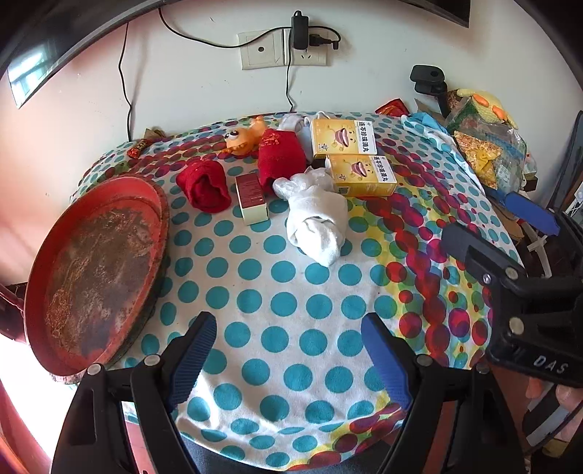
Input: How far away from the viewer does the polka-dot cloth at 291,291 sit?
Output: Around 21.0 cm.
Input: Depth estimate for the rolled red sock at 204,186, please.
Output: Close to 23.3 cm.
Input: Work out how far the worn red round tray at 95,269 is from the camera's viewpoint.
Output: Looks like 22.7 cm.
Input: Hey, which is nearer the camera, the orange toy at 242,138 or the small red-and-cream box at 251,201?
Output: The small red-and-cream box.
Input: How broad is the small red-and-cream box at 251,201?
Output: It measures about 2.8 cm.
